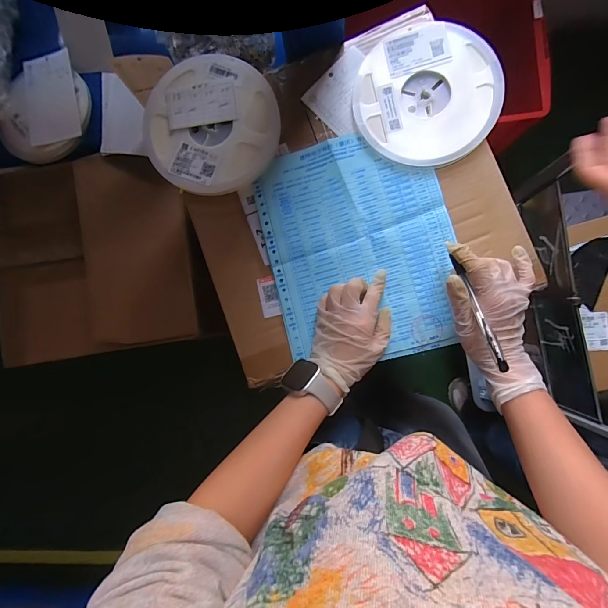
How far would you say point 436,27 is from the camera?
0.416 m

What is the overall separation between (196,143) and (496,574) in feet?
1.628

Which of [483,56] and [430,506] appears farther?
[483,56]

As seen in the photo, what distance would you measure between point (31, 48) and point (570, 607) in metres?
1.155

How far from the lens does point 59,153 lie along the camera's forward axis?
64.4 centimetres

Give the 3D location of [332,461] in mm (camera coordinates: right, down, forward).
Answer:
(29, 157, 335)

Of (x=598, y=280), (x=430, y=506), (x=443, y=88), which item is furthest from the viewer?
(x=598, y=280)

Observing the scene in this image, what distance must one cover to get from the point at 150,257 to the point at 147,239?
0.037m

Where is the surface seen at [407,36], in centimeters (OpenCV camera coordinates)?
(13.0, -33.5, 42.0)

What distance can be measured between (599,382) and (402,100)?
0.958 m

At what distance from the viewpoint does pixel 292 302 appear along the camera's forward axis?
423 millimetres

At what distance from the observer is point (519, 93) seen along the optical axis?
97.5 centimetres

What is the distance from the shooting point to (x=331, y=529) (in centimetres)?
20.0

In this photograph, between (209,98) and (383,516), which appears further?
(209,98)

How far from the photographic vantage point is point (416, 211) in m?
0.416

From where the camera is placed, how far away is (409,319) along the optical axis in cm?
40.4

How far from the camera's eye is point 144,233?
66.1 cm

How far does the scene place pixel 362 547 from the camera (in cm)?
18.4

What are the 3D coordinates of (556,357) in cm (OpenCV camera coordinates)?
(53.3, 11.3, 70.7)

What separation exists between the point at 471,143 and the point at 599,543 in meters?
0.408

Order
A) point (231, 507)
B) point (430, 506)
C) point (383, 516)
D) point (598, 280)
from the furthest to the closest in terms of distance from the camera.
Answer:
point (598, 280) → point (231, 507) → point (430, 506) → point (383, 516)

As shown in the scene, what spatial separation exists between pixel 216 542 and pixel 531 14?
1379mm

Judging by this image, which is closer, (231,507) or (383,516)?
(383,516)
